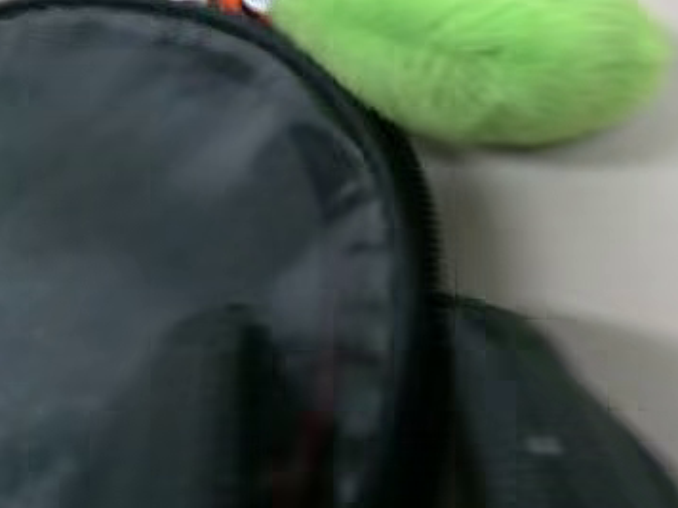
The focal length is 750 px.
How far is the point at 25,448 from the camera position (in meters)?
0.100

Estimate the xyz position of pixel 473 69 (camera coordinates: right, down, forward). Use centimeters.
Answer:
(2.1, -2.9, 11.9)

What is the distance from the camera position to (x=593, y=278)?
11.5 cm

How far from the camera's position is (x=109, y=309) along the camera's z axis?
0.365 ft

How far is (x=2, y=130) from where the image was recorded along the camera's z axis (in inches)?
5.68

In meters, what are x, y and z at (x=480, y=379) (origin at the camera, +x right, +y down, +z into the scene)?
(0.014, 0.013, 0.079)

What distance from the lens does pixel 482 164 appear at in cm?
13.2

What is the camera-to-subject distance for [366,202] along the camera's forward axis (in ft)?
0.340

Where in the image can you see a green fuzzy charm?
[475, 14]

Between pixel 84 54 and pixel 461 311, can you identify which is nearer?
pixel 461 311

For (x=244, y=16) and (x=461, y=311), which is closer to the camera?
(x=461, y=311)

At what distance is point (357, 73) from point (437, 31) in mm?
15

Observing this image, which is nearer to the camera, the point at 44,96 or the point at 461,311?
the point at 461,311

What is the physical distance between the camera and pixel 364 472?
82mm

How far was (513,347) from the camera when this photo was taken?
0.082m

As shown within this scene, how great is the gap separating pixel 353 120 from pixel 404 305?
0.032m

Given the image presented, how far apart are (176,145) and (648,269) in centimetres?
7.6

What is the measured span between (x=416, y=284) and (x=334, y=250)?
0.013 m
